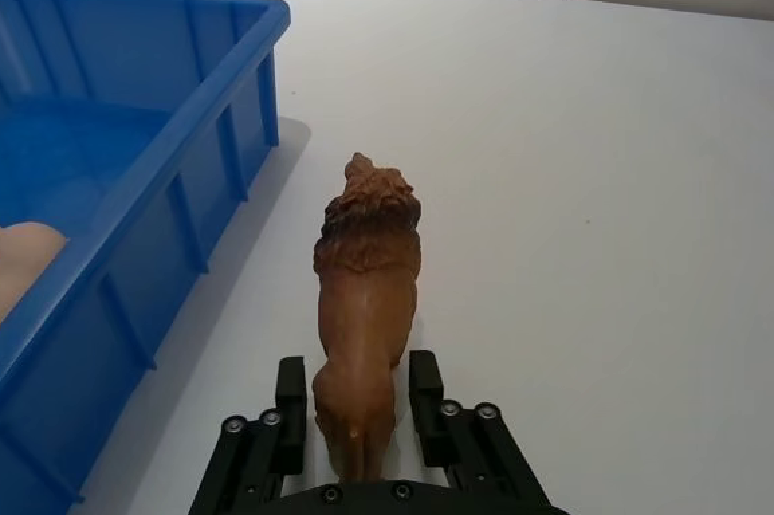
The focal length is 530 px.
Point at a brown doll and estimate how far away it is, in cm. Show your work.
Position in the image: (364, 290)
Edges: (318, 317), (413, 317)
Apparent size = 413 - 318 = 95 px
Real size ≈ 3.0 cm
Distance from the camera = focal length · real size / apparent size = 530 · 3.0 / 95 = 16.7 cm
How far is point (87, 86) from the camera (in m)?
0.30
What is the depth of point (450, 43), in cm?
37.6
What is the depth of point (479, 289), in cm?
22.3
